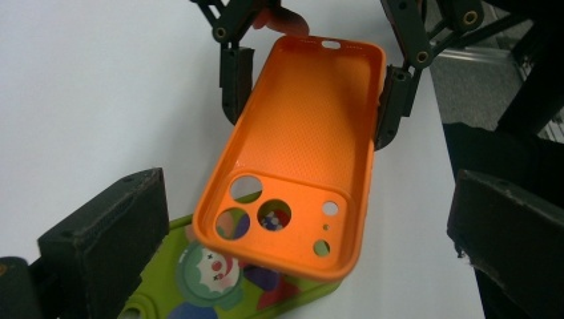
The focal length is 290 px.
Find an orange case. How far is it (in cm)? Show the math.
Pixel: (299, 145)
Edges: (227, 143), (372, 166)
Apparent span = sqrt((372 - 227)^2 + (166 - 143)^2) = 147 px
Actual span ≈ 7.7 cm
Depth = focal length * actual span / apparent span = 290 * 7.7 / 147 = 15.2 cm
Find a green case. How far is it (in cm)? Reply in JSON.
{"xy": [198, 285], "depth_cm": 16.7}
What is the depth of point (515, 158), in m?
0.326
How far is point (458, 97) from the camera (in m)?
1.122
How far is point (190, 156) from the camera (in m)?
0.223
